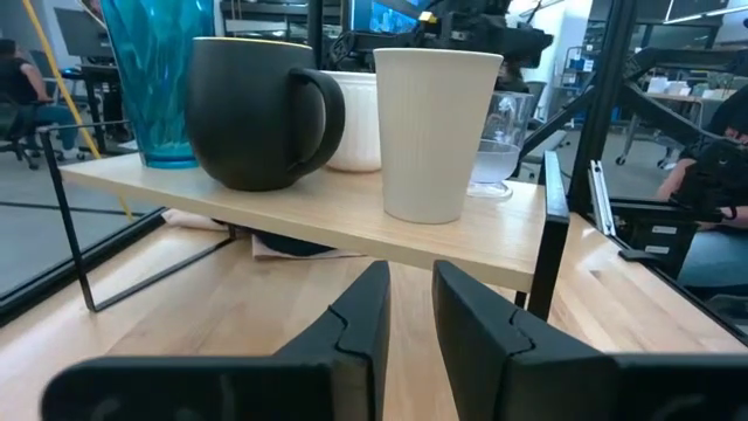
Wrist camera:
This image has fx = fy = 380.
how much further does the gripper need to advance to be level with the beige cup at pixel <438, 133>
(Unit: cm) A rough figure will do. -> 13
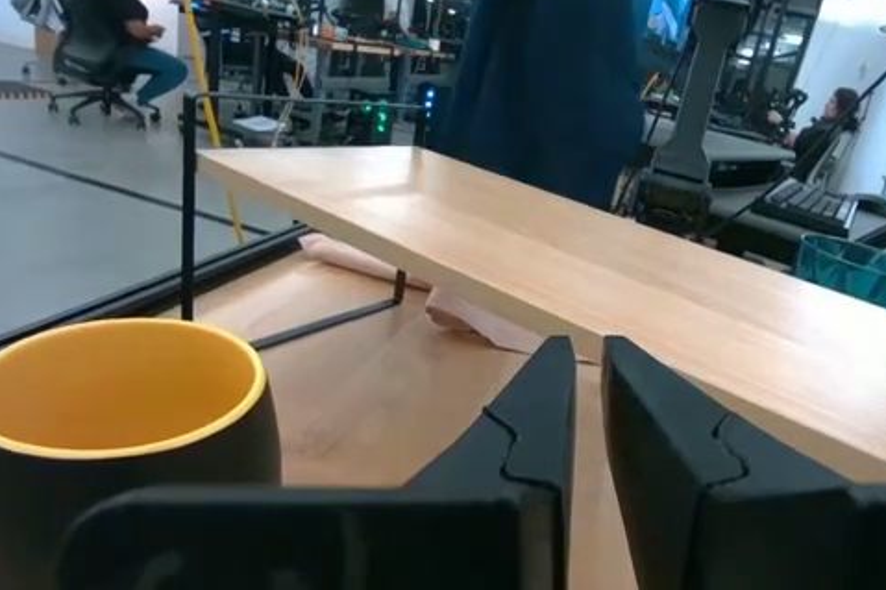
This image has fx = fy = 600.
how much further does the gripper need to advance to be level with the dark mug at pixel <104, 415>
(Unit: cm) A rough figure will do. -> 10
